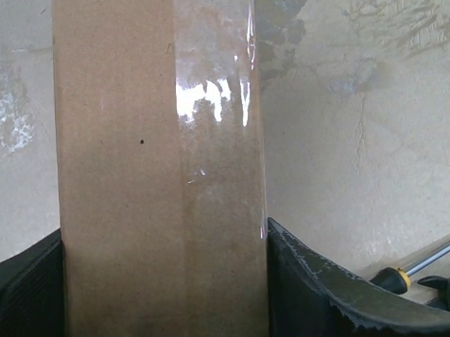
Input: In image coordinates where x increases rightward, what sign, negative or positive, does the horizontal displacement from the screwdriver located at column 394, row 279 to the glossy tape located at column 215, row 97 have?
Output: negative
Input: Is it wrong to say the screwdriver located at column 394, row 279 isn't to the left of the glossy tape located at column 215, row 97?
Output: no
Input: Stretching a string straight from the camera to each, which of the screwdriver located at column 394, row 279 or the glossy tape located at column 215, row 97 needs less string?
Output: the glossy tape
